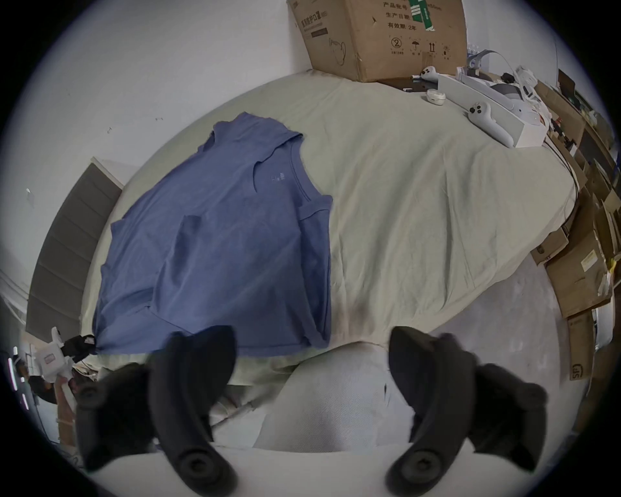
[request] Tell me which of the surface at (392, 262) and the surface at (330, 240) is more distant from the lens.
[reply] The surface at (330, 240).
[request] the surface at (427, 239) vs the surface at (357, 162), which is further away
[reply] The surface at (357, 162).
[request] What is the distance between the camera and the surface at (319, 259)? A rough figure will do.
[reply] About 171 millimetres.
[request] For this image, determine the depth of the surface at (380, 361). A rough figure will do.
[reply] About 133 millimetres.
[request] Tell me the distance from the camera to the surface at (462, 254). A rough figure will do.
[reply] About 137 millimetres.
[request] What distance separates the surface at (357, 162) from the surface at (427, 239)? A rough figure will do.
[reply] About 133 millimetres.
